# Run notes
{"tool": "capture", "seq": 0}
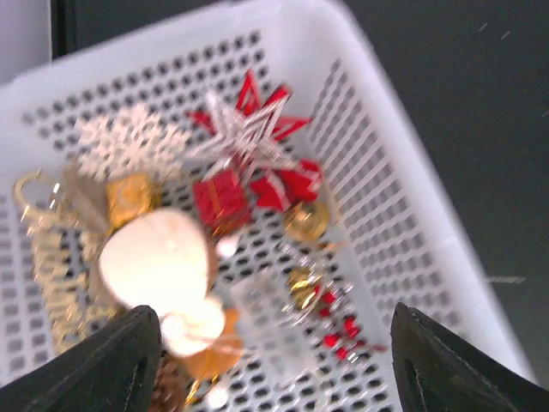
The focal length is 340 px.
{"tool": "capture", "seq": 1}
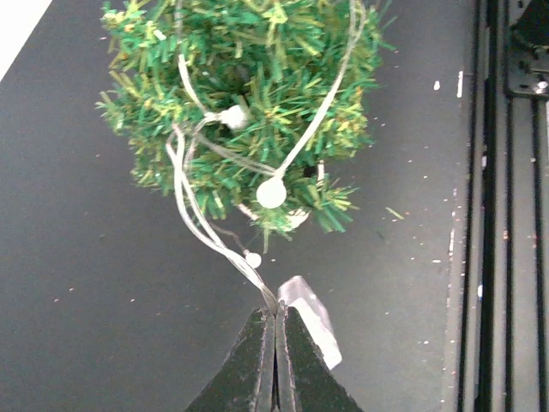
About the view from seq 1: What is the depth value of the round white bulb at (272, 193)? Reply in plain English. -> Maybe 19.1 centimeters.
